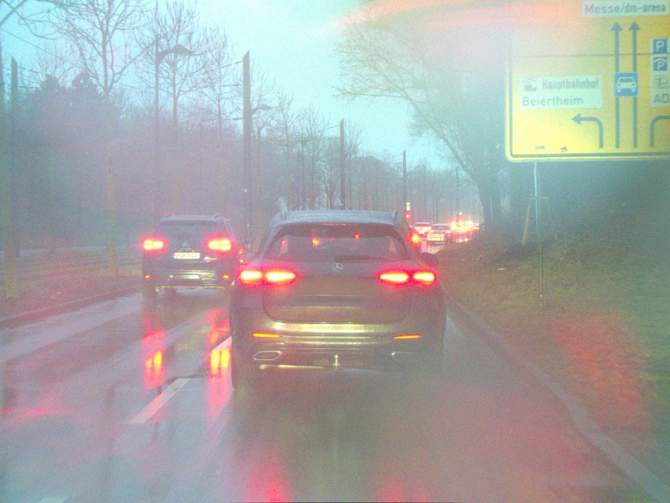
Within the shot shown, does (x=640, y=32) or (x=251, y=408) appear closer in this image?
(x=251, y=408)

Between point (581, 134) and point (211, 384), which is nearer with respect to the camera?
point (211, 384)

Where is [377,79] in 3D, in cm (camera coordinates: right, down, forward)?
(61, -249, 2086)

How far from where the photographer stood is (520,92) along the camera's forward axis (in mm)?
20754

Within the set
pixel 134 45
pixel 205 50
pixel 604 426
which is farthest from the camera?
pixel 205 50

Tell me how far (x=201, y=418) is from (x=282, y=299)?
114cm

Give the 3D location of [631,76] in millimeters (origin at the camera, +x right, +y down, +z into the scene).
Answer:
(4252, -2494, 20567)

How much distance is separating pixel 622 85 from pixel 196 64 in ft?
83.2

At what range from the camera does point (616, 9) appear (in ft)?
67.4

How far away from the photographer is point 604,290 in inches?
1008

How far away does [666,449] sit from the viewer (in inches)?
388

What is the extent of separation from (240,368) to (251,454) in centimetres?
68

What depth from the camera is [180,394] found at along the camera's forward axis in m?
11.3

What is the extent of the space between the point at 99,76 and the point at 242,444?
24.2 meters

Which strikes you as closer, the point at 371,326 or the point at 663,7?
the point at 371,326

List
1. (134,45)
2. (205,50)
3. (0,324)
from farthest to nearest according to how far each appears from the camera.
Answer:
(205,50), (134,45), (0,324)

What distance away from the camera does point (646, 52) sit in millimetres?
20499

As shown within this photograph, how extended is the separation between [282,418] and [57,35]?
664 inches

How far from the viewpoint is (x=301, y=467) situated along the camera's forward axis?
11349 millimetres

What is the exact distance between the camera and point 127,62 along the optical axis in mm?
33780

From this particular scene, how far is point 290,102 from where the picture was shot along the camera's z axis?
20.9 m

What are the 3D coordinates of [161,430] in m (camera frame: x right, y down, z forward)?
(-1.37, 1.41, 11.37)

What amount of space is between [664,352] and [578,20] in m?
7.74
